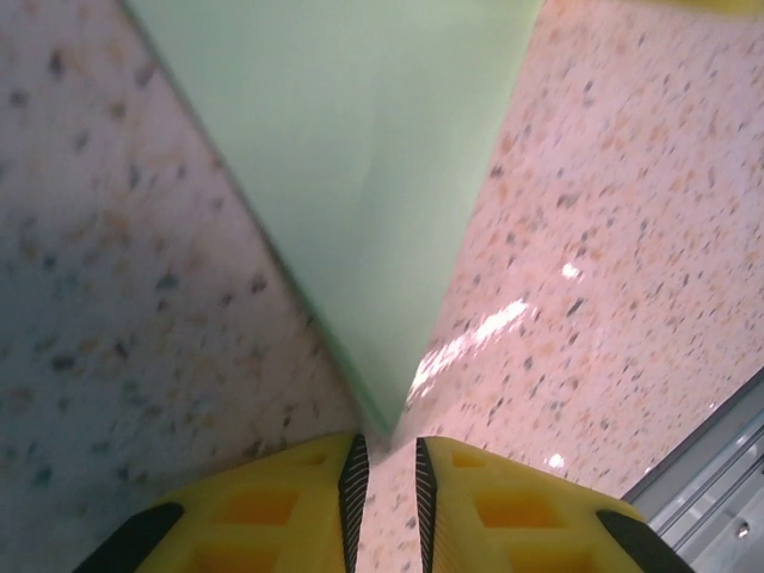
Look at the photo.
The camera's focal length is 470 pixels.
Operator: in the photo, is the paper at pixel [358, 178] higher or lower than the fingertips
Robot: higher
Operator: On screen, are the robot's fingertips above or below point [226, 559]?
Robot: above
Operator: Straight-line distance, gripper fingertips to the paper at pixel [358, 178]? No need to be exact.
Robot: 0.06 m
